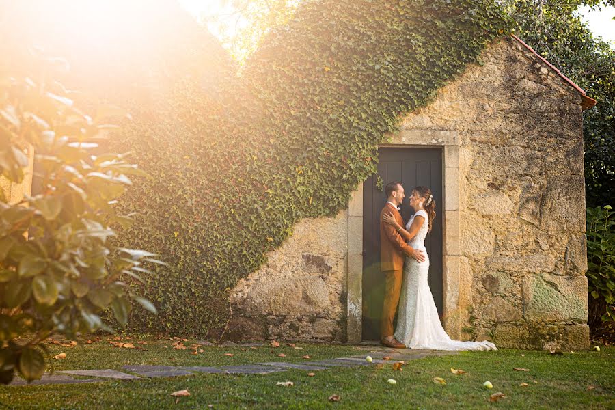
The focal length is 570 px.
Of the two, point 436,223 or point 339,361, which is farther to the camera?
point 436,223

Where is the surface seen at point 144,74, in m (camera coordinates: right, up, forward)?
(-2.06, 1.64, 7.19)

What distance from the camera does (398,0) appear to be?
745cm

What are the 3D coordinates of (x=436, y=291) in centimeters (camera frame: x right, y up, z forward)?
(168, -112, 738)

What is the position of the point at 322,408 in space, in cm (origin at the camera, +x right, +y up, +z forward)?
(9, -116, 325)

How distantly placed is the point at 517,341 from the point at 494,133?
8.70 ft

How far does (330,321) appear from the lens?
7.05m

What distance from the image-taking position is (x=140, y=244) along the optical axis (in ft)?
22.8

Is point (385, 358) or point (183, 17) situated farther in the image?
point (183, 17)

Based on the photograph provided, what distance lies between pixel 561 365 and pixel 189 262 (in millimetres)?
4266

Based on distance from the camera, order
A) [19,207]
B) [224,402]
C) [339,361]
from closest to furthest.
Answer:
[19,207] → [224,402] → [339,361]

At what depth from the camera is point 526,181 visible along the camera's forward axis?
7352 mm

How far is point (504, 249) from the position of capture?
724 centimetres

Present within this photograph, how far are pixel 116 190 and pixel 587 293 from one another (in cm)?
668

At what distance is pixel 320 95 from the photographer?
7293mm

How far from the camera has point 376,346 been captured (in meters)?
6.89

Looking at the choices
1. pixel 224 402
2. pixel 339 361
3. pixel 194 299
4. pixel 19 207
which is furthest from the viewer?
pixel 194 299

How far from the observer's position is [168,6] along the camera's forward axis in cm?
732

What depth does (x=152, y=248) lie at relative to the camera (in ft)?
22.9

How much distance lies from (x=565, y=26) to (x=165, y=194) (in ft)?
31.5

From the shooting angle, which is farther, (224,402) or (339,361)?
(339,361)

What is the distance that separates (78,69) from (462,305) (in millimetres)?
5678

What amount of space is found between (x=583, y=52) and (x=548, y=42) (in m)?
0.79
